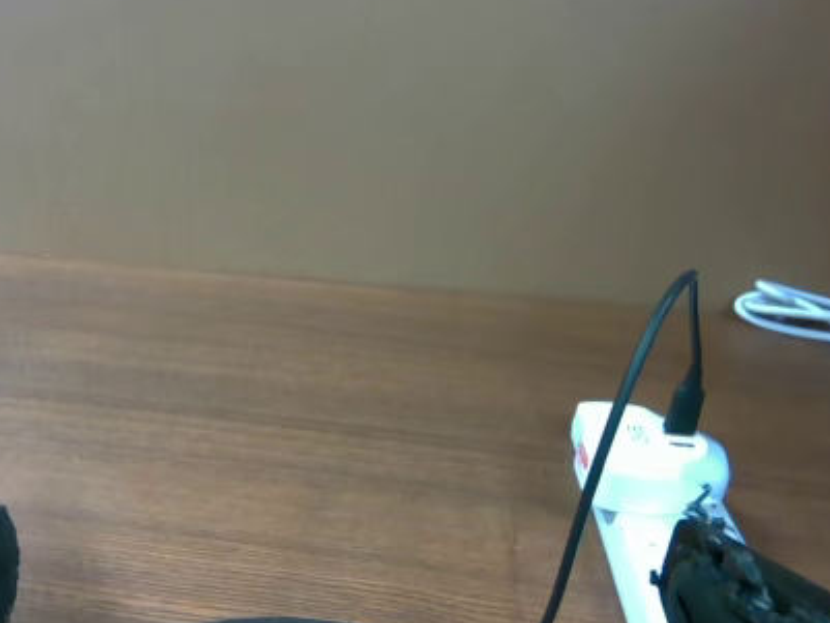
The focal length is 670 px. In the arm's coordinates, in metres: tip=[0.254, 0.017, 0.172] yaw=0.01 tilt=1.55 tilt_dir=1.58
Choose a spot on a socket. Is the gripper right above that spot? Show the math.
Socket: at (642, 477)
Where the gripper would land: below the picture
Error right in the picture ≈ 0.154 m
Error up in the picture ≈ 0.193 m
Picture right, in the arm's axes = (cos(yaw), sin(yaw)) = (cos(0.01), sin(0.01)) = (1.000, 0.010)
Picture up, in the arm's axes = (-sin(yaw), cos(yaw)) = (-0.010, 1.000)
Move = error right * picture right + error up * picture up = 0.154 * (1.000, 0.010) + 0.193 * (-0.010, 1.000) = (0.152, 0.195) m
Target = tip + move = (0.254, 0.017) + (0.152, 0.195) = (0.406, 0.212) m
Distance to move = sqrt(0.152^2 + 0.195^2) = 0.247 m
Lined up (within 0.02 m)? 0.247 >= 0.02, so no
